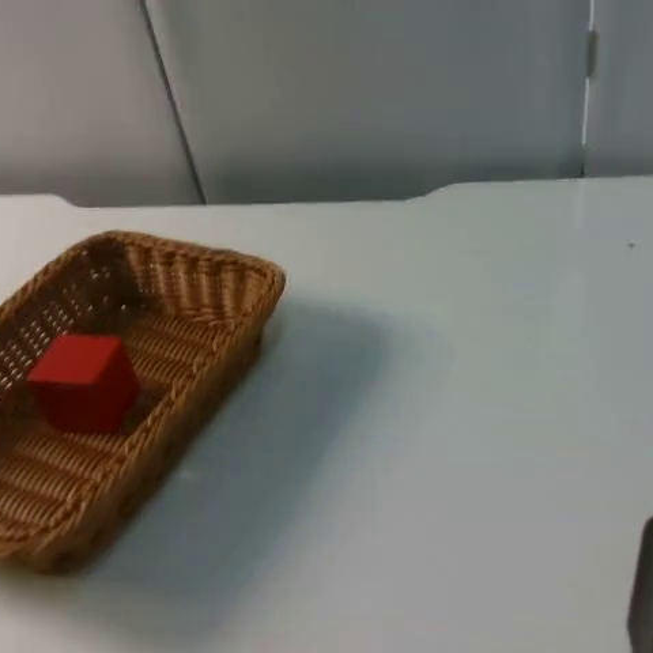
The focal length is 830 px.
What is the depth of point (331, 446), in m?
0.588
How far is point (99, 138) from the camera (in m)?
0.869
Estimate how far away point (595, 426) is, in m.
0.582
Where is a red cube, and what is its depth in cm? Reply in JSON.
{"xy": [85, 381], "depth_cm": 57.7}
